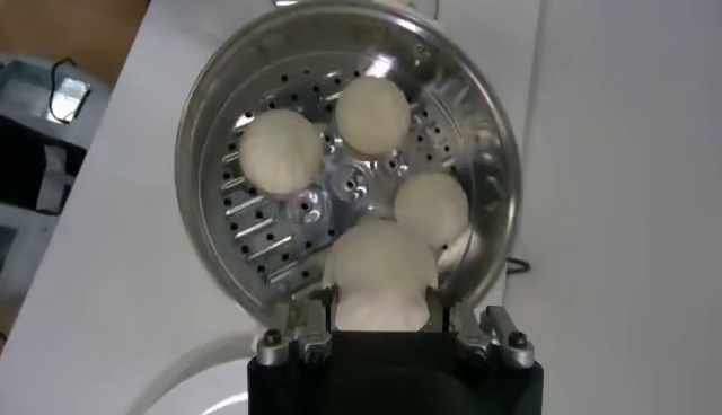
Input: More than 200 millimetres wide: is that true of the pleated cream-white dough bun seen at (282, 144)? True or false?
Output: false
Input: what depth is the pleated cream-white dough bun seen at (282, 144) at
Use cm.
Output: The camera is 34 centimetres from the pleated cream-white dough bun seen at (282, 144).
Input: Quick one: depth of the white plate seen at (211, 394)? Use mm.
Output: Estimated at 432 millimetres.
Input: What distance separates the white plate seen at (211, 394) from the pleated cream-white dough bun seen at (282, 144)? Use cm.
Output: I get 31 centimetres.
